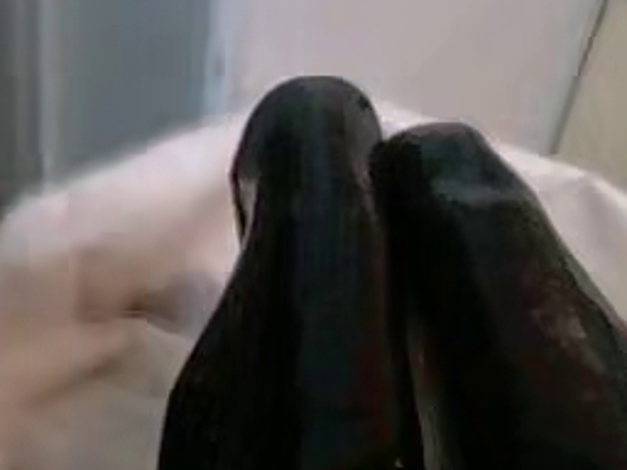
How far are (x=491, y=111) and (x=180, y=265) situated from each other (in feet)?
0.733

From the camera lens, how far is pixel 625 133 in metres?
0.528

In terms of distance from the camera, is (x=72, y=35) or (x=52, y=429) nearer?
(x=52, y=429)

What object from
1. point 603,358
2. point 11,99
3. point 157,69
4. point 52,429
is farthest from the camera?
point 11,99

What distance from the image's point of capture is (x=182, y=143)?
0.321 metres

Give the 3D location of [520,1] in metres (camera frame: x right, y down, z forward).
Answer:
(0.098, -0.111, 0.458)

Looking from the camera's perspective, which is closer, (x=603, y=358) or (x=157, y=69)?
(x=603, y=358)

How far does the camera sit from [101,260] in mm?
306

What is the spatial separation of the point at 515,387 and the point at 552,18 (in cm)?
44.7

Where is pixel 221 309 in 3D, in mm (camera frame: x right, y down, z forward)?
(-7, 5, 71)

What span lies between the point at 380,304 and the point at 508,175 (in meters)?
0.023

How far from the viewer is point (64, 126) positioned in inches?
19.95

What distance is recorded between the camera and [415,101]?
17.86 inches

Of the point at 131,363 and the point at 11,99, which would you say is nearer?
the point at 131,363

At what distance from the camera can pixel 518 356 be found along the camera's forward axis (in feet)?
0.213

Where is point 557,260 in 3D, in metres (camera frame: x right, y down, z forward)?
(0.018, 0.002, 0.073)

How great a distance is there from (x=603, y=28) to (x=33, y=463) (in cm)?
36.9

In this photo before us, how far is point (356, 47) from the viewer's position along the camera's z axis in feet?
1.326

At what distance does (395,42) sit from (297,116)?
0.338 meters

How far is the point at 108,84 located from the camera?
1.475ft

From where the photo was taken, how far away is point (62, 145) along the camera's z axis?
20.27 inches

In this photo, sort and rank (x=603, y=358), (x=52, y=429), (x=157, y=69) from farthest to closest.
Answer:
(x=157, y=69), (x=52, y=429), (x=603, y=358)

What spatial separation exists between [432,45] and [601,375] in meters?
0.385
